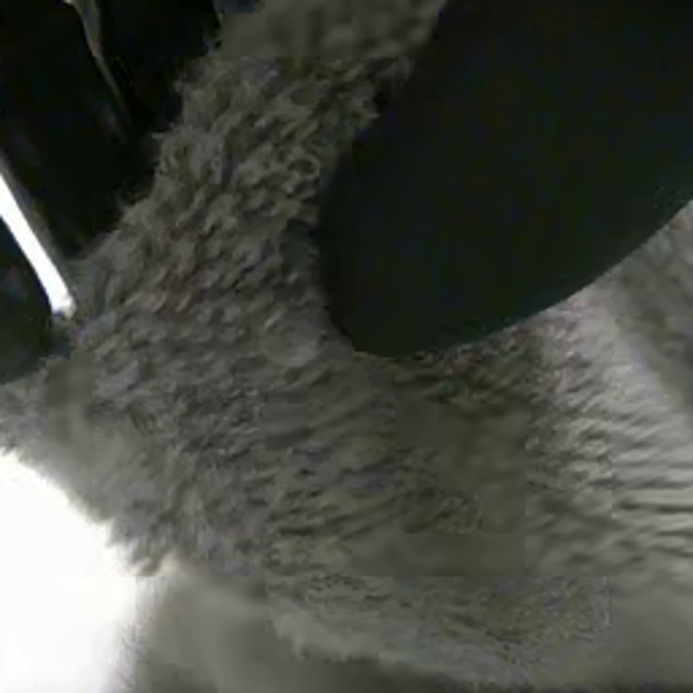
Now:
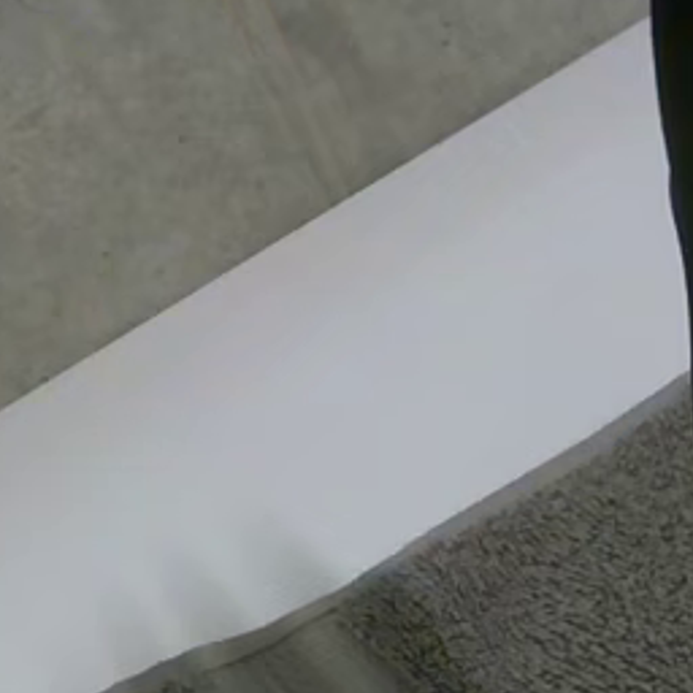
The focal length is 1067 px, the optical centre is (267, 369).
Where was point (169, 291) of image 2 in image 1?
out of view
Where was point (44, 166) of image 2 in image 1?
out of view
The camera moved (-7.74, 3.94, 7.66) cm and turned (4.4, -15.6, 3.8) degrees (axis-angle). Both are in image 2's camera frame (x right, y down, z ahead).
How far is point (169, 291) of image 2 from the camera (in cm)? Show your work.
Match in image 1: out of view, so can't triangulate
Estimated depth ≈ 67.8 cm
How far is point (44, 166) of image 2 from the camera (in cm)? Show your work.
Match in image 1: out of view, so can't triangulate
Estimated depth ≈ 63.8 cm
